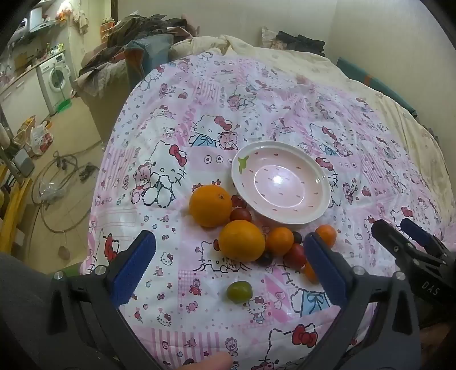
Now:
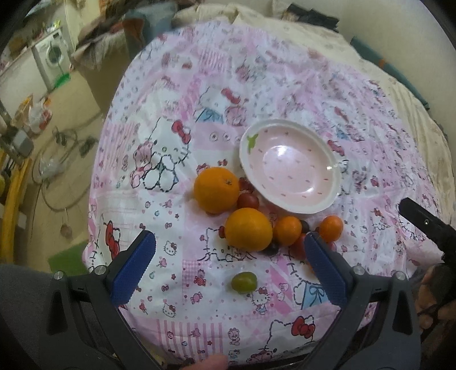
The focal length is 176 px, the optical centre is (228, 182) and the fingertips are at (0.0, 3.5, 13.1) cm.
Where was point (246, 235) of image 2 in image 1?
[239, 243]
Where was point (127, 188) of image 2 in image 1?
[127, 204]
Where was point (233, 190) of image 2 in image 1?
[226, 204]
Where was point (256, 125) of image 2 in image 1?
[247, 147]
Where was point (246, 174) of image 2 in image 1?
[238, 191]
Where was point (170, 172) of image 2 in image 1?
[167, 190]
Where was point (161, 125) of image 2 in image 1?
[159, 149]
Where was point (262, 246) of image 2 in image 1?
[255, 255]
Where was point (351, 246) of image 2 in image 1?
[346, 253]
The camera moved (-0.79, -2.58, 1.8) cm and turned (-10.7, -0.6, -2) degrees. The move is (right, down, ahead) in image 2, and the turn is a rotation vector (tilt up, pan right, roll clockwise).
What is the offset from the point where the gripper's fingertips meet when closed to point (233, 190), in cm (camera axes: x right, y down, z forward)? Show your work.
In image 1: (226, 204)
Lens distortion: small
With the camera's turn undone = (226, 204) rotated by (10.7, 0.6, 2) degrees = (228, 171)
Parallax in y = 171 − 190 = -19 px
Pixels from centre = 171 − 182 = -11 px
Depth = (focal length × move down − pixels from centre × move ahead) ÷ parallax = (176 × (-2.58) − (-11) × 1.8) ÷ (-19) = (-454.08 − (-19.8)) ÷ (-19) = -434.28 ÷ (-19) = 22.9 cm
Right of the camera = (x − centre x) × depth ÷ focal length = (233 − 228) × 22.9 ÷ 176 = 0.7 cm
Down from the camera = (y − centre y) × depth ÷ focal length = (190 − 182) × 22.9 ÷ 176 = 1.0 cm
Offset = (right, down, depth) − fingertips = (0.7, 1.0, 22.9) − (0.0, 3.5, 13.1) = (0.7, -2.5, 9.8) cm
Between the fingers? no
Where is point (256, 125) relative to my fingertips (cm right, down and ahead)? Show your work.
In image 1: (247, 147)
Lens distortion: too large to triangulate
Depth by eye ≈ 31.2 cm
Right of the camera ≈ 5.2 cm
Down from the camera ≈ -10.7 cm
Offset = (right, down, depth) − fingertips = (5.2, -10.7, 31.2) − (0.0, 3.5, 13.1) = (5.2, -14.2, 18.1) cm
Between the fingers? no
